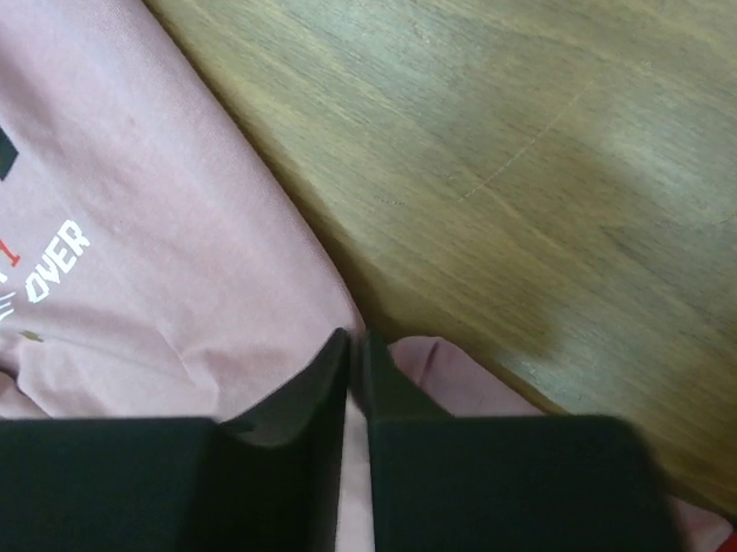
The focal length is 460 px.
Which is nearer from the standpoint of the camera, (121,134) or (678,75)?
(678,75)

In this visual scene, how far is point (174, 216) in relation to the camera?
172 mm

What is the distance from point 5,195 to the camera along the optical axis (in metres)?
0.205

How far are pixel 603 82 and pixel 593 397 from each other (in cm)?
9.3

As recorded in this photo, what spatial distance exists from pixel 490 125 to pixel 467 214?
2.6 cm

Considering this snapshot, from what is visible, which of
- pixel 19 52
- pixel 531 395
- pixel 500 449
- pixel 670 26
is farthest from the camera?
pixel 19 52

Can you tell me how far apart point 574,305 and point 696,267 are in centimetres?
3.3

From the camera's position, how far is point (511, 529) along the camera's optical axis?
0.094 feet

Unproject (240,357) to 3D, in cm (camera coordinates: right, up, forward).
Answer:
(-4.9, -3.1, 17.7)

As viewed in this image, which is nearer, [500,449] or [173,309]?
[500,449]

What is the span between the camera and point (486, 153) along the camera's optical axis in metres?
0.133

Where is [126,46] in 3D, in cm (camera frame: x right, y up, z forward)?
(-8.2, 7.8, 15.6)

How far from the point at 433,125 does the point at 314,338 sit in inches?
3.19

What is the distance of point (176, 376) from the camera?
0.194 meters

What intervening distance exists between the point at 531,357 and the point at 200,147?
0.430ft

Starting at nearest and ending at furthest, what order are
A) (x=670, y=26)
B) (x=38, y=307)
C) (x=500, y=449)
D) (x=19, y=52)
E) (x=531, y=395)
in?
(x=500, y=449)
(x=670, y=26)
(x=531, y=395)
(x=19, y=52)
(x=38, y=307)

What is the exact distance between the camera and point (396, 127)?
5.50 inches

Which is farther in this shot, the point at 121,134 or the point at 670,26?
the point at 121,134

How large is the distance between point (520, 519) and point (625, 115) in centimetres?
12.0

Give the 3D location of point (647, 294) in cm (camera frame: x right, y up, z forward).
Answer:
(7.9, -0.5, 13.0)

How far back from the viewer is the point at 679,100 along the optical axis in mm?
113

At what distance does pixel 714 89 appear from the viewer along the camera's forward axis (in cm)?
11.0

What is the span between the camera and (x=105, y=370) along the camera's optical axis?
21.2 centimetres
